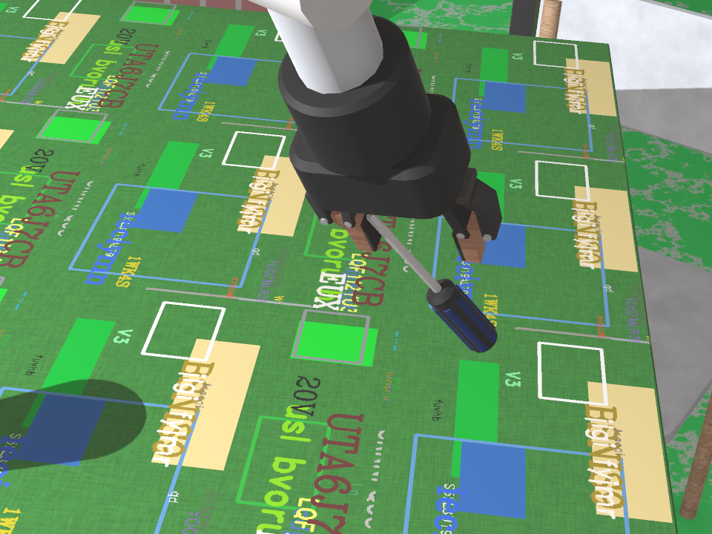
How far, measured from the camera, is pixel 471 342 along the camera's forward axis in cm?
77.2

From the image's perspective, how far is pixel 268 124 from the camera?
1312 mm

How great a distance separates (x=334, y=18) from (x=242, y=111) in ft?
2.692

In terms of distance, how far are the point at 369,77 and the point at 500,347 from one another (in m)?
0.472

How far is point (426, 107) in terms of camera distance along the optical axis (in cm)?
60.5

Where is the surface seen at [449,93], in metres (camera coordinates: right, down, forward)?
(0.105, -0.197, 1.397)

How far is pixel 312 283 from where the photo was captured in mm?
1068

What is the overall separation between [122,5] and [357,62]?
1069mm

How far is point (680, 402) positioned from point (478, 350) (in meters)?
0.919

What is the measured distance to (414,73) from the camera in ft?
1.929

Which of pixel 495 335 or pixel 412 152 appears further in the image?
pixel 495 335

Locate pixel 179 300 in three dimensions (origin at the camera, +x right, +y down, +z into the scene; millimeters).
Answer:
(-149, 28, 1038)

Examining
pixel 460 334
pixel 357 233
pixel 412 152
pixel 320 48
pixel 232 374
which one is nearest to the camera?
pixel 320 48

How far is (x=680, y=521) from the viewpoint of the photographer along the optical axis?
6.836ft

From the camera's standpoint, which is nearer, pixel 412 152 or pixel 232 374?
pixel 412 152

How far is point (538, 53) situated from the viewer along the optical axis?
1502mm

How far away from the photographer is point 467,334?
76.4cm

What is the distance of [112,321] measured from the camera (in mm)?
1009

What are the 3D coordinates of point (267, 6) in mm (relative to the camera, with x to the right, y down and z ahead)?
(-38, -111, 528)

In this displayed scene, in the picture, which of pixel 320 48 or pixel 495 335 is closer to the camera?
pixel 320 48

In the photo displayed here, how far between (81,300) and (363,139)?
512 millimetres

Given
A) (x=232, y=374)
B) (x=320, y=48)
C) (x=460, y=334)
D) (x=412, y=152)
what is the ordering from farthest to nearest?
(x=232, y=374), (x=460, y=334), (x=412, y=152), (x=320, y=48)

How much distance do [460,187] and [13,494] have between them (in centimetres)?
40.4
